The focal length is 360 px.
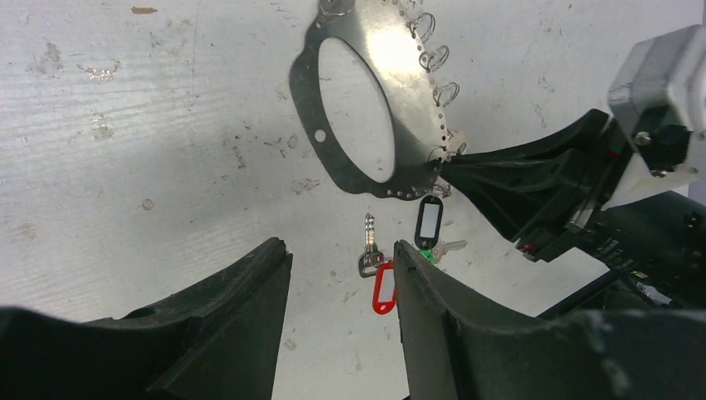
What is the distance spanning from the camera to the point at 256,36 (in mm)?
231

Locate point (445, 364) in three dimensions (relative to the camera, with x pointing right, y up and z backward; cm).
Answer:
(1.7, -2.8, -6.3)

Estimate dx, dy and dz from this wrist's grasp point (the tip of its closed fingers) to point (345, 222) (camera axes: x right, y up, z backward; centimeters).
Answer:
(0.0, 0.2, -13.4)

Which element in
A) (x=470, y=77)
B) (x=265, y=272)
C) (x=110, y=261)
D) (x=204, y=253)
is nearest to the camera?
(x=265, y=272)

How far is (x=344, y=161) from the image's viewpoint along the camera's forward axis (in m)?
0.274

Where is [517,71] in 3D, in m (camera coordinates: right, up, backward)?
(0.162, 0.130, -0.348)

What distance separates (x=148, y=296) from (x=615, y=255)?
28.8 cm

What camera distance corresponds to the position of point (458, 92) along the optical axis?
0.317 meters

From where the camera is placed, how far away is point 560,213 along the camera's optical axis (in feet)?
0.703

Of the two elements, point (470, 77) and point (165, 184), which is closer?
point (165, 184)

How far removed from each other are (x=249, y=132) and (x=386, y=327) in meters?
0.202

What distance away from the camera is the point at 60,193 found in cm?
19.5

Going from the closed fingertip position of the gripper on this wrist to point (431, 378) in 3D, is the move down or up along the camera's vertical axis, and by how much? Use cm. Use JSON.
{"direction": "down", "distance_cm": 2.0}

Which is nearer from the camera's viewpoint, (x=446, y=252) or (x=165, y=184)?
(x=165, y=184)

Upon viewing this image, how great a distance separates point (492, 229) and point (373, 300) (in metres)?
0.148

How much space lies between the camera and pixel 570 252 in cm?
44.1

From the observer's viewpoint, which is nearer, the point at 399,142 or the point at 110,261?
the point at 110,261

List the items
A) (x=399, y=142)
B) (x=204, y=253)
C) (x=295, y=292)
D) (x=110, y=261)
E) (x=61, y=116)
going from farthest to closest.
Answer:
(x=399, y=142), (x=295, y=292), (x=204, y=253), (x=110, y=261), (x=61, y=116)

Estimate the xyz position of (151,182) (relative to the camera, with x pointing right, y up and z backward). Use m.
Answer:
(-0.120, 0.013, -0.215)

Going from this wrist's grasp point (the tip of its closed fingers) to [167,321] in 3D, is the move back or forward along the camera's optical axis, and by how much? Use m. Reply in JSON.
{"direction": "back", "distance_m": 0.086}

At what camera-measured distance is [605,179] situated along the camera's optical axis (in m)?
0.195

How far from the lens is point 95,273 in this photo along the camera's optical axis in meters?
0.208

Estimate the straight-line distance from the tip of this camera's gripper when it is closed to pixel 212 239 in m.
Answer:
0.123

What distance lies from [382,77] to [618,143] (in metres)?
0.161

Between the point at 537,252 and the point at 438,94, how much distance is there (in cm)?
15.0

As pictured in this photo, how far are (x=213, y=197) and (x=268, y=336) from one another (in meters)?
0.142

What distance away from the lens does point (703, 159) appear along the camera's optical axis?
0.143 m
